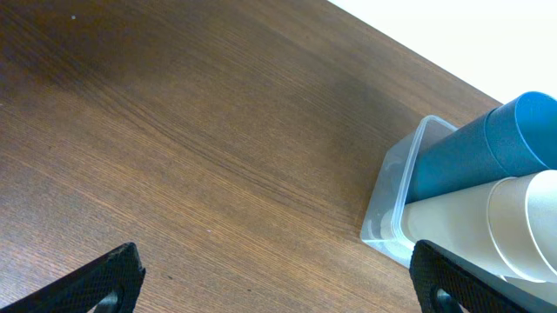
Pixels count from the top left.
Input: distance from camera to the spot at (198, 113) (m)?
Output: 0.397 m
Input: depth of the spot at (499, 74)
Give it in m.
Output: 0.551 m
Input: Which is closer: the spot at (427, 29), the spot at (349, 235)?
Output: the spot at (349, 235)
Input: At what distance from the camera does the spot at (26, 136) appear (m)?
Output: 0.328 m
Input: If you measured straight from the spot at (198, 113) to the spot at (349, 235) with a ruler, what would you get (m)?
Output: 0.270 m
